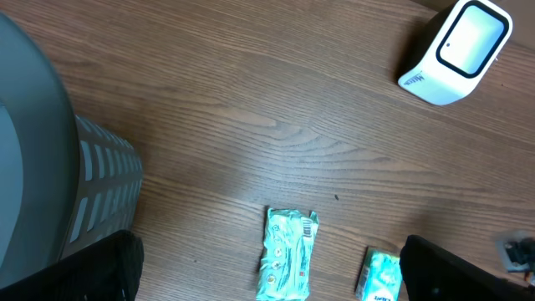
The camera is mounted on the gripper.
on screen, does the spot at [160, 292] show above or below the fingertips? Below
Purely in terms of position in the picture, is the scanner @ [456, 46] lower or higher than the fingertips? Higher
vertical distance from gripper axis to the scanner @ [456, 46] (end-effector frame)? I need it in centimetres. 4.0 cm up
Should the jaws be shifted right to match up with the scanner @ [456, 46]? Yep
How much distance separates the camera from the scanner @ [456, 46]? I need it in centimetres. 36.0 cm
